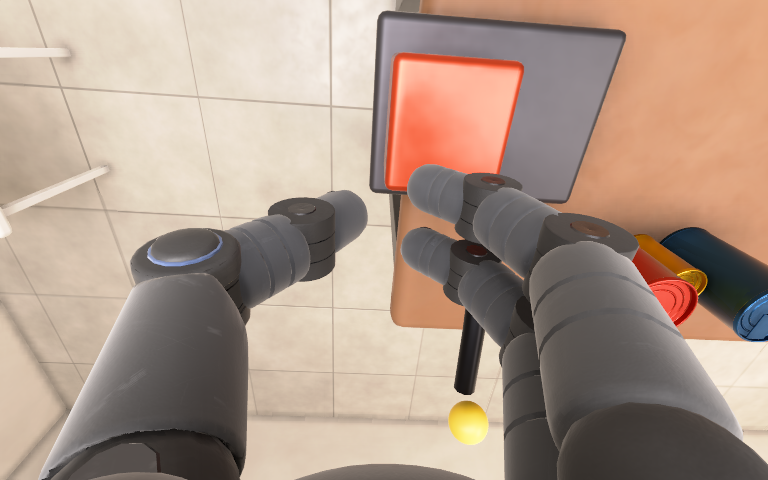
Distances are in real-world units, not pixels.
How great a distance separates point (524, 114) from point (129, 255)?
4.688 feet

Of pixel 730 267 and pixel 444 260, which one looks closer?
pixel 444 260

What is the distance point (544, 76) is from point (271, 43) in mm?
902

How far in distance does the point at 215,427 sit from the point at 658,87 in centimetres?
33.7

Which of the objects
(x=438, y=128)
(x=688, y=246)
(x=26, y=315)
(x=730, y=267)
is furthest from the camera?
(x=26, y=315)

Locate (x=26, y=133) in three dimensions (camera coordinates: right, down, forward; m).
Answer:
(-1.073, -0.320, 1.013)

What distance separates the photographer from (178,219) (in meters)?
1.16

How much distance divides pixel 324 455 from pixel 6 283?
1440mm

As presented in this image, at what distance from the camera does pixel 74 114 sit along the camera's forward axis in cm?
98.8

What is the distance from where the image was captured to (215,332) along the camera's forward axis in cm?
7.1

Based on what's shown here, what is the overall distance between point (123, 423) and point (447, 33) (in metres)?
0.24

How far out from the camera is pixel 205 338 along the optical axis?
0.07 m

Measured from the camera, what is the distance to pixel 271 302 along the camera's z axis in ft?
4.38

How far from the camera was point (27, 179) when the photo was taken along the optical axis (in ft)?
3.55

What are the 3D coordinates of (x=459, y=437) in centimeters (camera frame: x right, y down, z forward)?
(5.2, 13.6, 23.2)

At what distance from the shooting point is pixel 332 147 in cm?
104.4

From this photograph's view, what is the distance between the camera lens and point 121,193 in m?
1.11

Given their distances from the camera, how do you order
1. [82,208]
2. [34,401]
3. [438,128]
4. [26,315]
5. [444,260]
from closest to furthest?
1. [444,260]
2. [438,128]
3. [82,208]
4. [26,315]
5. [34,401]

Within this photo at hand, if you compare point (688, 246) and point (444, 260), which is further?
point (688, 246)

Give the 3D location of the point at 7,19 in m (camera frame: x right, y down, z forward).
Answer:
(-0.976, -0.571, 0.874)

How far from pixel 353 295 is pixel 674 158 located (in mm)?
1142

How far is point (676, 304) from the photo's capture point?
24.3cm

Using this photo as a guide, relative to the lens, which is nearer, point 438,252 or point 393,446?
point 438,252
